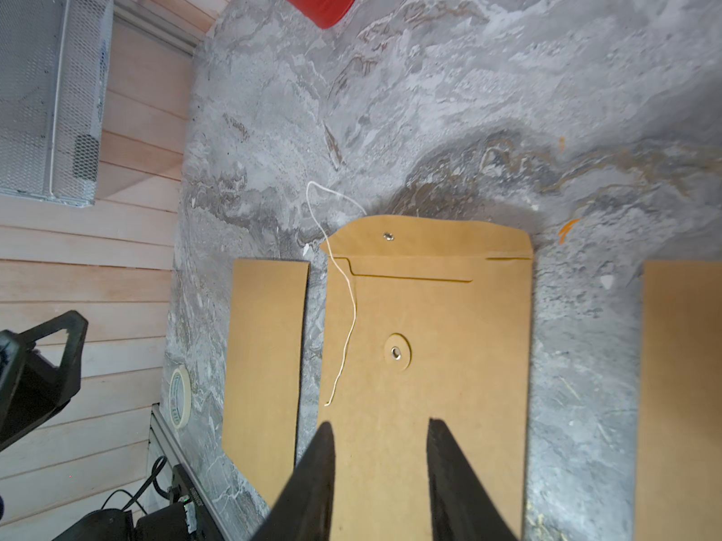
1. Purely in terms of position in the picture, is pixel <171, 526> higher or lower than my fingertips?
lower
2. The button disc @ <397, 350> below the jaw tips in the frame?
no
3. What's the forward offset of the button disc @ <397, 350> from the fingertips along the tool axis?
10.4 cm
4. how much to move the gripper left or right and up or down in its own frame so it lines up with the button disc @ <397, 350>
0.8 cm to the right; 5.7 cm down
